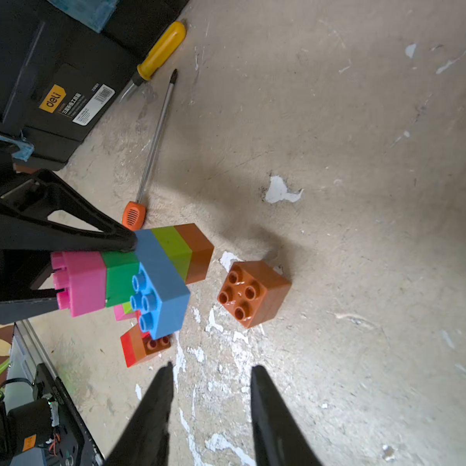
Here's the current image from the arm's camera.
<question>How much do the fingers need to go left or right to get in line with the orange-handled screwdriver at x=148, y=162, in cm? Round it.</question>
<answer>7 cm left</answer>
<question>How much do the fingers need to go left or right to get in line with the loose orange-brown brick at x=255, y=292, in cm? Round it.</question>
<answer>3 cm right</answer>
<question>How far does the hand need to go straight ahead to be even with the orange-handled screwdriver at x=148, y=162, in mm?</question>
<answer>251 mm</answer>
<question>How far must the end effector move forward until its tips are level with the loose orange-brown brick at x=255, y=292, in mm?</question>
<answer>75 mm</answer>
